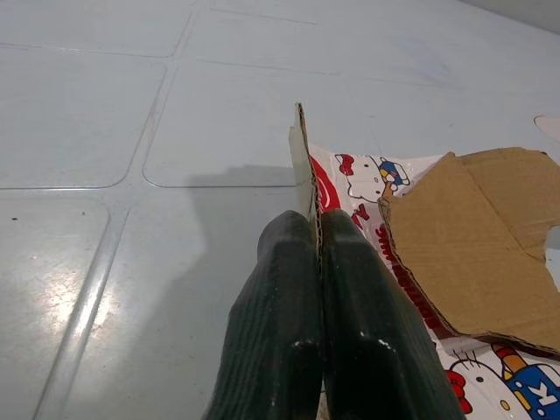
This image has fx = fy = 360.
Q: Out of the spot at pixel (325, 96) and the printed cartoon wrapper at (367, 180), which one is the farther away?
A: spot at pixel (325, 96)
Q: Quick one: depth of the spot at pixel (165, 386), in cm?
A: 9.2
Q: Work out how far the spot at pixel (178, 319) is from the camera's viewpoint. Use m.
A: 0.105
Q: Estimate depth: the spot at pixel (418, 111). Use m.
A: 0.230
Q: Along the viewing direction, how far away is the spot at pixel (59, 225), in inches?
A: 4.7
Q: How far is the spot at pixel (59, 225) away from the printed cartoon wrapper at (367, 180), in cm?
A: 12.2
